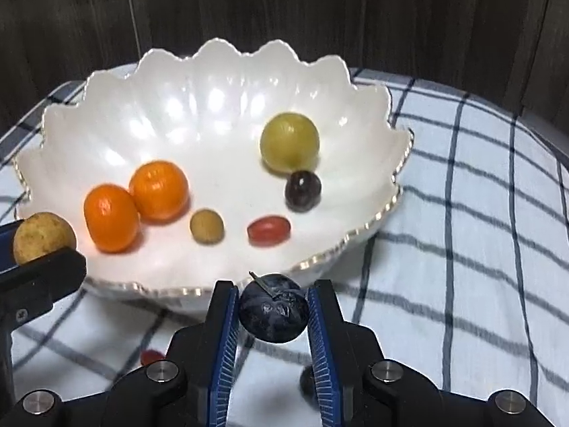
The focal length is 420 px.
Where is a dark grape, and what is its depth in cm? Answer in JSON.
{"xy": [301, 188], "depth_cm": 29.1}
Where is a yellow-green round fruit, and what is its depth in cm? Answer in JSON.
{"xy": [286, 143], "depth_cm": 31.0}
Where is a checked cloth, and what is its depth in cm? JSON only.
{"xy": [473, 286], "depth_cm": 24.6}
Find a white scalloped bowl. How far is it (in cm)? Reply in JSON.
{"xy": [197, 113], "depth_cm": 38.5}
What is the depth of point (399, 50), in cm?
70.7
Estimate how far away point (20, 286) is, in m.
0.115
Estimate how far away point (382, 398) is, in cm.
7.3
